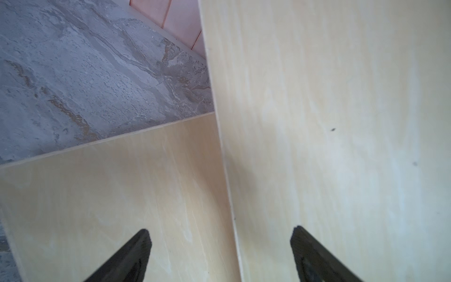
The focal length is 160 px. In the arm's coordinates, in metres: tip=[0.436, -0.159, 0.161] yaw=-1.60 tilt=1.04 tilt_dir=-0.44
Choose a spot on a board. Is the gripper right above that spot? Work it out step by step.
Board: pixel (331, 82)
Spot straight below the gripper: (171, 229)
Error right in the image: about 0.048 m
Error up in the image: about 0.086 m
Image right, in the arm's axes = (cos(yaw), sin(yaw)) = (cos(-1.60), sin(-1.60)) = (-0.029, -1.000)
Image up, in the arm's axes = (-sin(yaw), cos(yaw)) = (1.000, -0.029)
Move = error right * image right + error up * image up = 0.048 * (-0.029, -1.000) + 0.086 * (1.000, -0.029) = (0.085, -0.050) m
New position = tip + move = (0.436, -0.159) + (0.085, -0.050) = (0.521, -0.209) m
Length of the move = sqrt(0.085^2 + (-0.050)^2) = 0.099 m
Lined up (within 0.02 m)? 0.099 >= 0.02, so no
